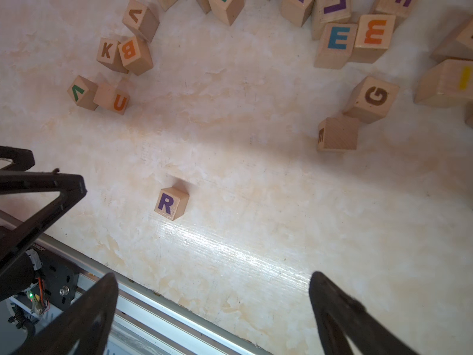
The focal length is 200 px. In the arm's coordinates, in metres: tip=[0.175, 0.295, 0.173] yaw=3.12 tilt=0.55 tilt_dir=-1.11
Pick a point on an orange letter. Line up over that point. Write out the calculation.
Orange letter: at (376, 22)
Going straight down, the gripper lands at: (247, 218)
Error right in the image: about 0.126 m
Error up in the image: about 0.189 m
Image right, in the arm's axes = (cos(yaw), sin(yaw)) = (cos(3.12), sin(3.12)) = (-1.000, 0.022)
Image up, in the arm's axes = (-sin(yaw), cos(yaw)) = (-0.022, -1.000)
Move = error right * image right + error up * image up = 0.126 * (-1.000, 0.022) + 0.189 * (-0.022, -1.000) = (-0.130, -0.186) m
New position = tip + move = (0.175, 0.295) + (-0.130, -0.186) = (0.045, 0.109) m
Distance to move = sqrt((-0.130)^2 + (-0.186)^2) = 0.227 m
Lined up to begin with (within 0.02 m)? 0.227 >= 0.02, so no
